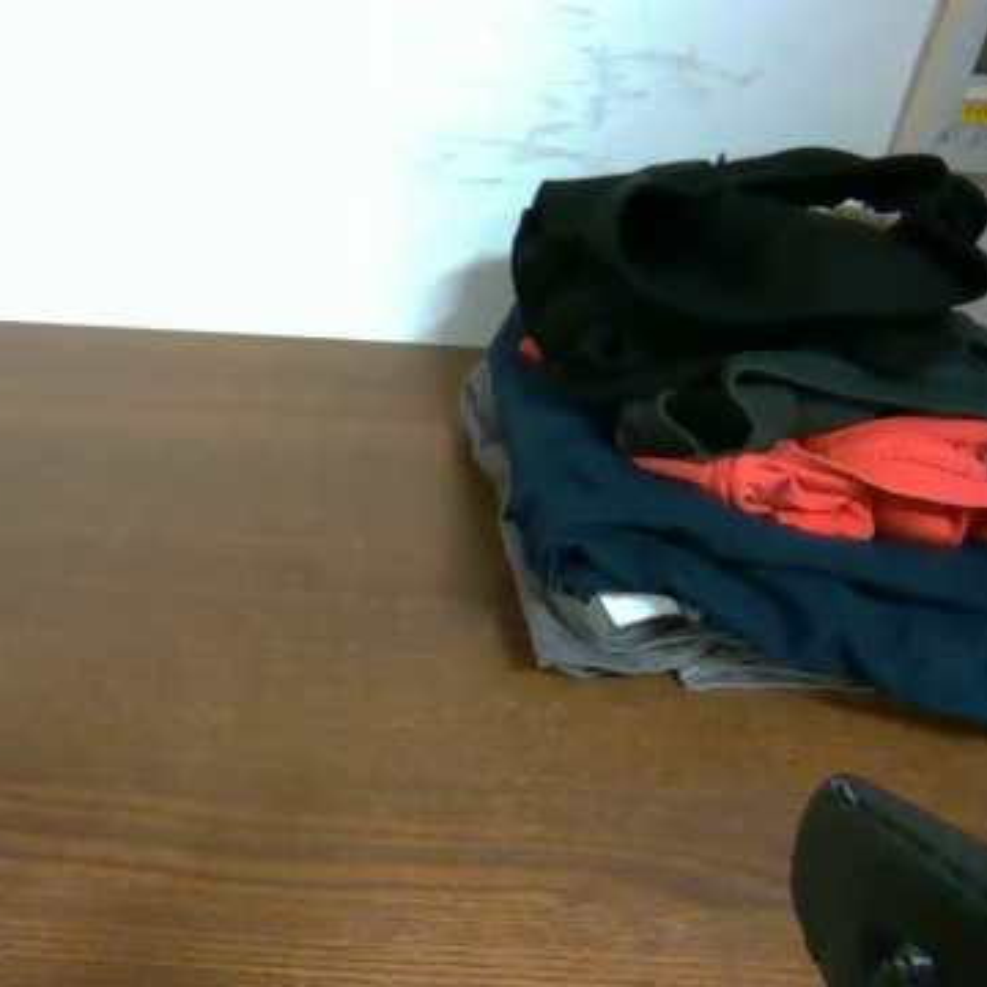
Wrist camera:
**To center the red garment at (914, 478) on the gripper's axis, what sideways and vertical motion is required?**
right by 20.6 cm, then down by 6.8 cm

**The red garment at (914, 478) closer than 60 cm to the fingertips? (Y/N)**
Y

